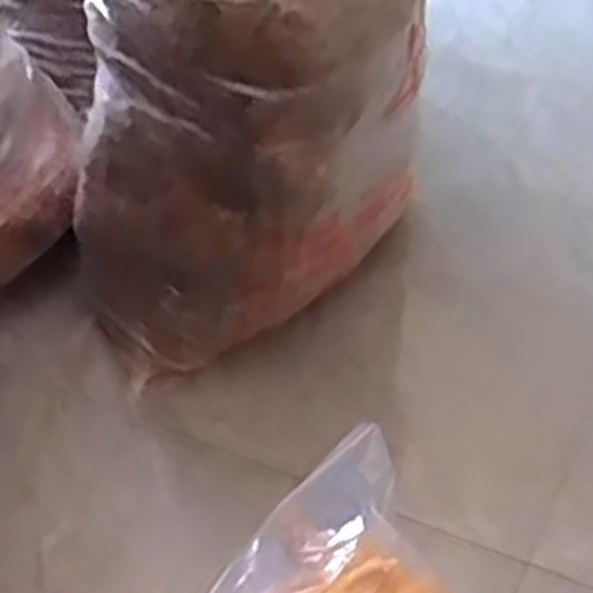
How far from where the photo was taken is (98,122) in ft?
3.421

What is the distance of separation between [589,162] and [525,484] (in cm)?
53.1

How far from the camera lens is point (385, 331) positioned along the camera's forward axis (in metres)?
1.145

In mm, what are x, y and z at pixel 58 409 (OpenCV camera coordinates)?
(-231, 111, 1063)

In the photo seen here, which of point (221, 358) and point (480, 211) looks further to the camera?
point (480, 211)

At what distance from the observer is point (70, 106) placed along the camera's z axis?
120.4 cm

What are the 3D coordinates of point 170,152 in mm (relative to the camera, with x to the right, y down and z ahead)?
(-108, -124, 953)

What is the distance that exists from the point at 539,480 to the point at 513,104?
69.4cm

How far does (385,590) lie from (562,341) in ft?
1.763

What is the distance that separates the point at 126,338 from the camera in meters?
1.084

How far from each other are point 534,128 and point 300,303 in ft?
1.645

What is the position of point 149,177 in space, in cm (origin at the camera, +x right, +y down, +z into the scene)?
(-13.0, -10.4, 97.5)

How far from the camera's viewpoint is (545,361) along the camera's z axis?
1.134m

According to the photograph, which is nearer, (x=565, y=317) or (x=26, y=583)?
(x=26, y=583)

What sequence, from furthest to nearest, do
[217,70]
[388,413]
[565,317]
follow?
1. [565,317]
2. [388,413]
3. [217,70]

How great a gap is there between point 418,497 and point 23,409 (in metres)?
0.392

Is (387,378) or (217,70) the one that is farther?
(387,378)

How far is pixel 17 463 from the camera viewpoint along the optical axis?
1.018 metres

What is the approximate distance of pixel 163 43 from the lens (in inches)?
36.85

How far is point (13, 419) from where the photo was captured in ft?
3.432

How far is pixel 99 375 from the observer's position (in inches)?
42.91

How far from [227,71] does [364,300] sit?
35.3cm

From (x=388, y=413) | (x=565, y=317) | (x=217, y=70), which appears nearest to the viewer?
(x=217, y=70)
